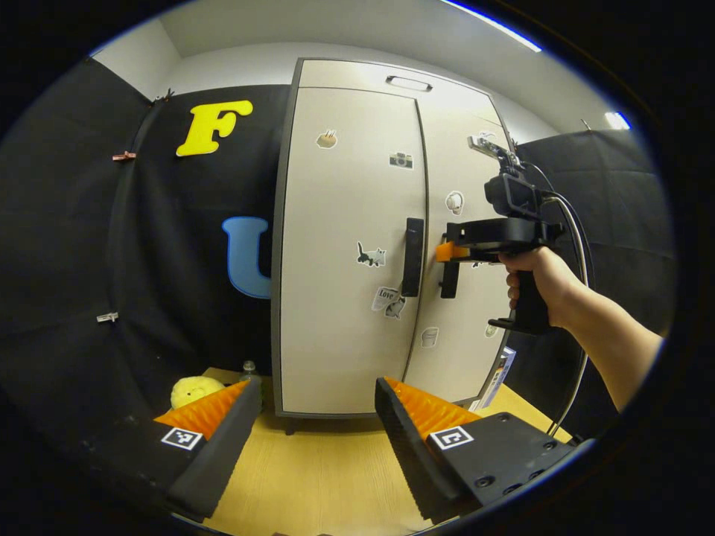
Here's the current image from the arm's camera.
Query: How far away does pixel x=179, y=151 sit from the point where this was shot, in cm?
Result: ~60.9 centimeters
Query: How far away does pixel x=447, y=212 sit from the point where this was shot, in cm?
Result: ~43.4 centimeters
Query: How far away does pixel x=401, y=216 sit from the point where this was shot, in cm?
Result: ~42.1 centimeters
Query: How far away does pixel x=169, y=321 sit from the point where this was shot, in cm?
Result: ~69.0 centimeters
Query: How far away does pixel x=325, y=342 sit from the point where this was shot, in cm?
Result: ~42.9 centimeters
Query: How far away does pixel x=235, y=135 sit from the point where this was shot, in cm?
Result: ~66.8 centimeters
